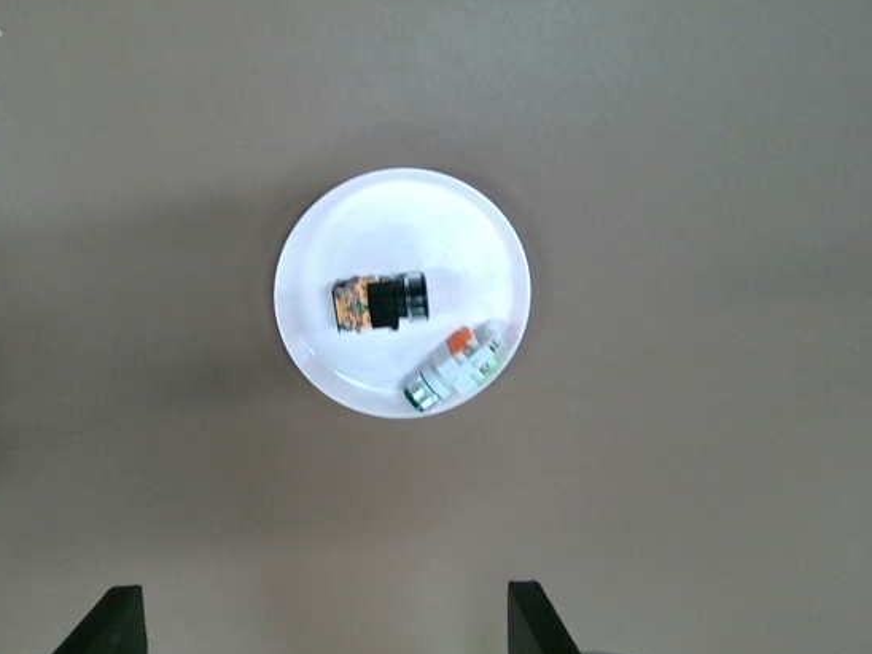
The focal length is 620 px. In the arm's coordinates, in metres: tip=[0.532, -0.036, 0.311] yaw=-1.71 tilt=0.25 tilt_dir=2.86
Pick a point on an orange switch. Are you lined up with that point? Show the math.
Orange switch: at (379, 301)
Spot straight below the gripper: (361, 307)
Gap right in the picture ≈ 0.013 m
Gap up in the picture ≈ 0.004 m
Picture right, in the arm's axes = (cos(yaw), sin(yaw)) = (cos(-1.71), sin(-1.71)) = (-0.139, -0.990)
Picture up, in the arm's axes = (-sin(yaw), cos(yaw)) = (0.990, -0.139)
Move = gap right × picture right + gap up × picture up = 0.013 × (-0.139, -0.990) + 0.004 × (0.990, -0.139) = (0.002, -0.013) m
New position = tip + move = (0.532, -0.036) + (0.002, -0.013) = (0.534, -0.049) m
Length of the move = √(0.002² + (-0.013)²) = 0.013 m
Lined up (within 0.02 m)? 0.013 < 0.02, so yes
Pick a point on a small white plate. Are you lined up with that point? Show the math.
Small white plate: at (331, 362)
Spot straight below the gripper: (361, 307)
Gap right in the picture ≈ -0.024 m
Gap up in the picture ≈ -0.051 m
Picture right, in the arm's axes = (cos(yaw), sin(yaw)) = (cos(-1.71), sin(-1.71)) = (-0.139, -0.990)
Picture up, in the arm's axes = (-sin(yaw), cos(yaw)) = (0.990, -0.139)
Move = gap right × picture right + gap up × picture up = -0.024 × (-0.139, -0.990) + (-0.051) × (0.990, -0.139) = (-0.047, 0.031) m
New position = tip + move = (0.532, -0.036) + (-0.047, 0.031) = (0.485, -0.005) m
Length of the move = √((-0.047)² + 0.031²) = 0.056 m
Lined up (within 0.02 m)? 0.056 ≥ 0.02, so no
